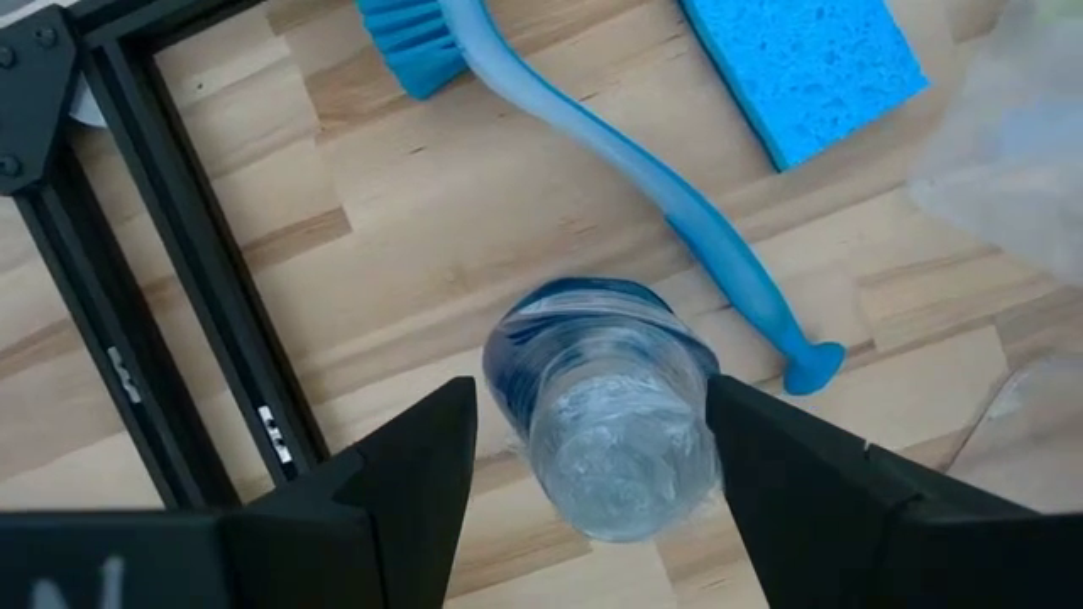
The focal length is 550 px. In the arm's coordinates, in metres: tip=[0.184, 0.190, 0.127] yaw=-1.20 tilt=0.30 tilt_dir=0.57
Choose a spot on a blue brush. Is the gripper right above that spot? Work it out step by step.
Blue brush: at (437, 39)
Going straight down, the gripper lands at: (596, 405)
Offset right in the picture ≈ -0.060 m
Offset up in the picture ≈ 0.120 m
Picture right, in the arm's axes = (cos(yaw), sin(yaw)) = (cos(-1.20), sin(-1.20)) = (0.362, -0.932)
Picture up, in the arm's axes = (-sin(yaw), cos(yaw)) = (0.932, 0.362)
Move = offset right * picture right + offset up * picture up = -0.060 * (0.362, -0.932) + 0.120 * (0.932, 0.362) = (0.090, 0.099) m
Goal = tip + move = (0.184, 0.190) + (0.090, 0.099) = (0.274, 0.289) m
Distance to move = sqrt(0.090^2 + 0.099^2) = 0.134 m
Lined up (within 0.02 m)? 0.134 >= 0.02, so no
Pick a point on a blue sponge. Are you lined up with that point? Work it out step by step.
Blue sponge: at (814, 58)
Going straight down, the gripper lands at: (596, 405)
Offset right in the picture ≈ 0.090 m
Offset up in the picture ≈ 0.113 m
Picture right, in the arm's axes = (cos(yaw), sin(yaw)) = (cos(-1.20), sin(-1.20)) = (0.362, -0.932)
Picture up, in the arm's axes = (-sin(yaw), cos(yaw)) = (0.932, 0.362)
Move = offset right * picture right + offset up * picture up = 0.090 * (0.362, -0.932) + 0.113 * (0.932, 0.362) = (0.138, -0.043) m
Goal = tip + move = (0.184, 0.190) + (0.138, -0.043) = (0.322, 0.147) m
Distance to move = sqrt(0.138^2 + (-0.043)^2) = 0.145 m
Lined up (within 0.02 m)? 0.145 >= 0.02, so no
